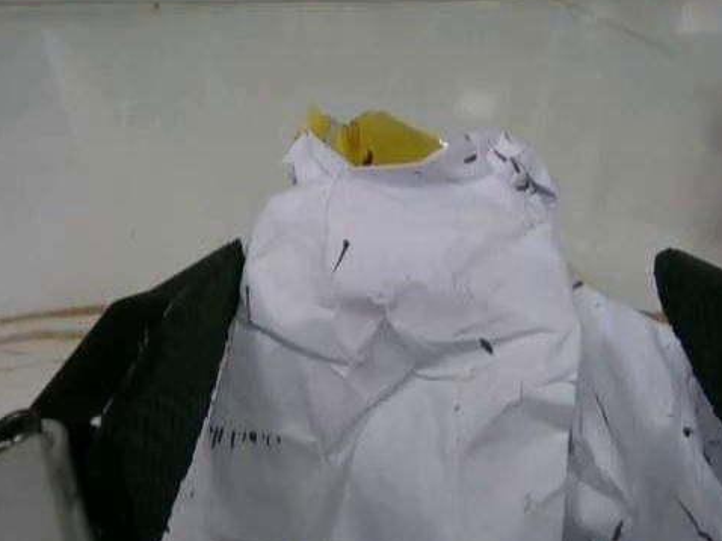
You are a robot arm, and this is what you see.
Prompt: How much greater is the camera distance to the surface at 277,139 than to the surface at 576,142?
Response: 3.7 cm, approximately.

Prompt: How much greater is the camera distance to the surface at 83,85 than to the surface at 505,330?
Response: 26.1 cm, approximately.

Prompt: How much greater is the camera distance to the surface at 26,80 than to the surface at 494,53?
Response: 5.9 cm, approximately.

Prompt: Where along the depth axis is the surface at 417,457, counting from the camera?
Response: 9.9 cm from the camera.

